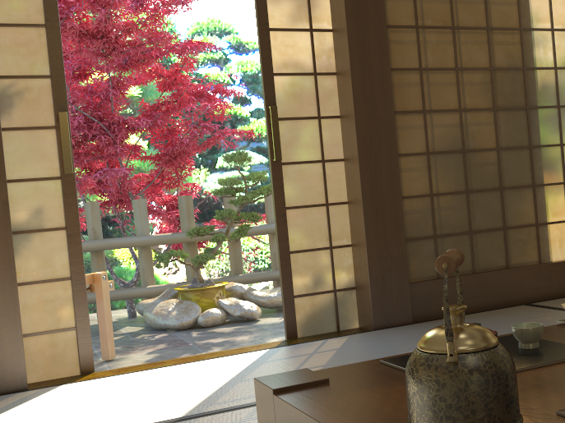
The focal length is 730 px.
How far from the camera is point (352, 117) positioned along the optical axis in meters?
4.06

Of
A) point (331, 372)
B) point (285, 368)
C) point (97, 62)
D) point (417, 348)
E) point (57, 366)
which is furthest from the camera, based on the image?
point (97, 62)

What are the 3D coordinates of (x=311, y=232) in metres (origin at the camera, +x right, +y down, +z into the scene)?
(0.16, 0.12, 4.15)

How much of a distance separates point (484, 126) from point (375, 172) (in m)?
0.88

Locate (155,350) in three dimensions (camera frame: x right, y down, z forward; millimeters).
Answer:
(-811, 889, 4720)

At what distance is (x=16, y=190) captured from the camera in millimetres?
3627

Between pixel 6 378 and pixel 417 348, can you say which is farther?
pixel 6 378

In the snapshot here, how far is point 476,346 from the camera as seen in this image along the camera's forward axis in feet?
3.47

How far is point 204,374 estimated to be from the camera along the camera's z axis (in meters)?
3.35

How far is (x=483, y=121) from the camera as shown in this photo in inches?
175

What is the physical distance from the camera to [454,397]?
3.40ft

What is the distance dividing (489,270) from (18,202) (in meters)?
2.71

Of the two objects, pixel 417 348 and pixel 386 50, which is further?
pixel 386 50

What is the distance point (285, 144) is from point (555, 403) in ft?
9.80

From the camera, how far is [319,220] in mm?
4166

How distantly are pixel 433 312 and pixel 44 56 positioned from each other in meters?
2.52

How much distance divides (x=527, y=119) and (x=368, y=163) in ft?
4.05

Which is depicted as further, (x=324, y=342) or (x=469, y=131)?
(x=469, y=131)

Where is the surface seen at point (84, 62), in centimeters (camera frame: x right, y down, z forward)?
(-183, -138, 693)

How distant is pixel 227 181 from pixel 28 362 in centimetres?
247

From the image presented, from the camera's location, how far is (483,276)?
4.35 metres

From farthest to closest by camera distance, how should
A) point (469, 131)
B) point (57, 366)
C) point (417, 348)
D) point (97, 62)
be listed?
point (97, 62), point (469, 131), point (57, 366), point (417, 348)

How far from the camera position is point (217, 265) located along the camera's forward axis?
33.8 ft
